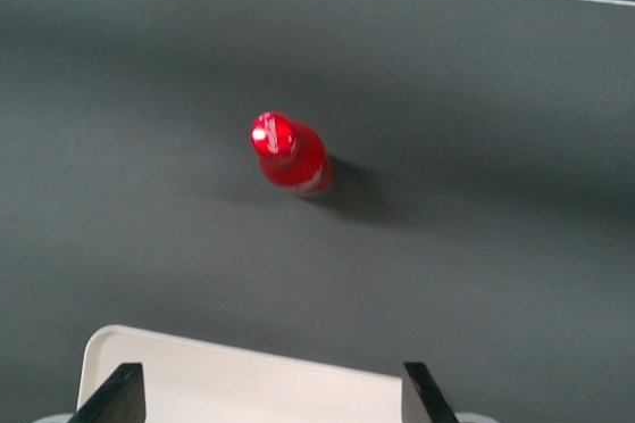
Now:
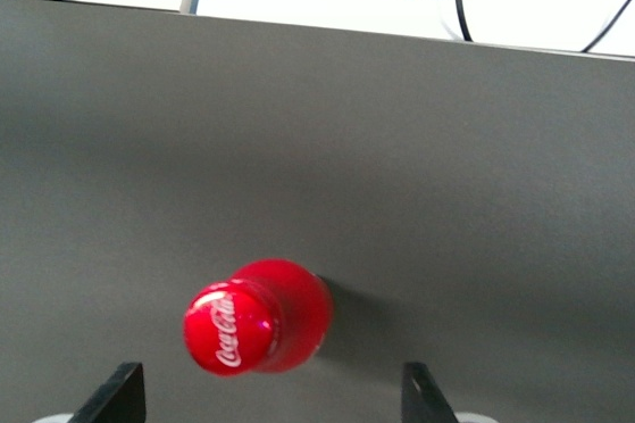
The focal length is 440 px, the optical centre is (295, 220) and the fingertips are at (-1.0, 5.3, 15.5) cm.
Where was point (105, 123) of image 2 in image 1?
[168, 39]
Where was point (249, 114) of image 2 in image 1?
[275, 34]
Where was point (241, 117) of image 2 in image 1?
[269, 36]
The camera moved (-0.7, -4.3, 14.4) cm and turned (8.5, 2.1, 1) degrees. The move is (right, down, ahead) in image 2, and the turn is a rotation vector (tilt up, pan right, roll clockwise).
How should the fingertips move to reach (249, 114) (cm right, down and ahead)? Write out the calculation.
Match in image 1: (275, 34)
Lens distortion: small
With the camera's turn undone = (275, 34) rotated by (-8.5, -2.1, -1) degrees = (258, 107)
Parallax in x = 258 - 249 = 9 px, too small to triangulate
Estimated depth ≈ 33.3 cm
Right of the camera = (x - centre x) × depth / focal length = (249 - 295) × 33.3 / 440 = -3.5 cm
Down from the camera = (y - centre y) × depth / focal length = (114 - 220) × 33.3 / 440 = -8.0 cm
Offset = (right, down, depth) - fingertips = (-3.5, -8.0, 33.3) - (-1.0, 5.3, 15.5) = (-2.5, -13.3, 17.8) cm
Between the fingers? no
